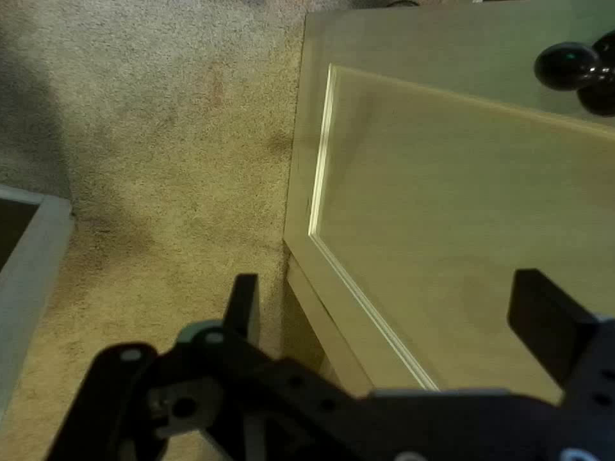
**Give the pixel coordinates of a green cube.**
I'd need a view that shows the green cube, and this one doesn't.

**Depth of the spot at pixel (172,41) from the viewer?**
roughly 1119mm

**Give the depth of the door @ (481,212) relative to the camera.**
roughly 586mm

**Report the depth value at the spot at pixel (135,20).**
roughly 1078mm

